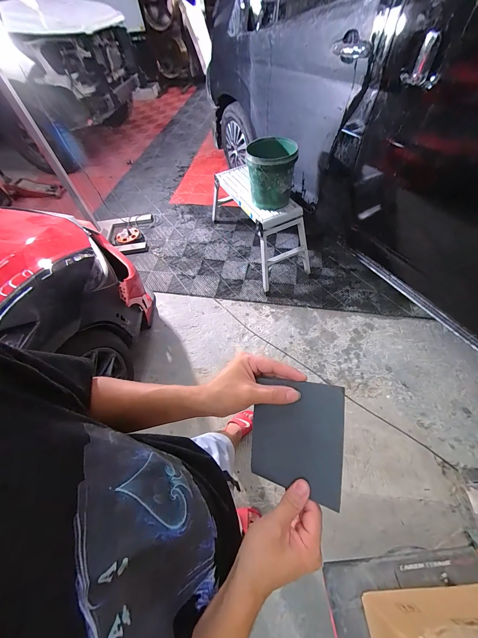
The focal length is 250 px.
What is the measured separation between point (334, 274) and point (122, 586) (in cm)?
200.4

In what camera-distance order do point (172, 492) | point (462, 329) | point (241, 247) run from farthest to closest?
point (241, 247)
point (462, 329)
point (172, 492)

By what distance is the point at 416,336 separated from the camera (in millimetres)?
1627

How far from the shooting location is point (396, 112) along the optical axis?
3.599ft

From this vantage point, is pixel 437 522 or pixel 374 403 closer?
pixel 437 522

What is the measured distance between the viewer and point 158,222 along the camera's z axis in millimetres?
2592

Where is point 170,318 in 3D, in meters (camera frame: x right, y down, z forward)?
(-0.509, -0.004, 1.877)

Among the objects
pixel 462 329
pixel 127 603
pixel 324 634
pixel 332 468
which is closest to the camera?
pixel 127 603

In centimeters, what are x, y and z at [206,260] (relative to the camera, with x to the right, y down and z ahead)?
(-28.5, -50.7, 219.4)

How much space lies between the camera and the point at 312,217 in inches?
79.24

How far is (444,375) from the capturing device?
1468 mm

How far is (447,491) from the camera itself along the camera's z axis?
1168 millimetres

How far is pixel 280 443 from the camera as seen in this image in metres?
0.327

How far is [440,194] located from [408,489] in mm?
1516

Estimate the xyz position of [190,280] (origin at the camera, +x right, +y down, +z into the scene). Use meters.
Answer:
(-0.390, -0.313, 2.053)

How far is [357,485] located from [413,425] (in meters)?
0.451

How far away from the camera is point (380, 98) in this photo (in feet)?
3.823

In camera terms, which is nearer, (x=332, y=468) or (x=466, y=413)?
(x=332, y=468)

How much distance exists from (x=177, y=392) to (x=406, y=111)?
1.442 meters

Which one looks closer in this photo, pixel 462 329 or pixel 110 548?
pixel 110 548

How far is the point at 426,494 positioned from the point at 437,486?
0.226 ft

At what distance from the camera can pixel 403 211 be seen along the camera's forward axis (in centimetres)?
152.1

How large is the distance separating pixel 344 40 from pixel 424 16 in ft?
1.324
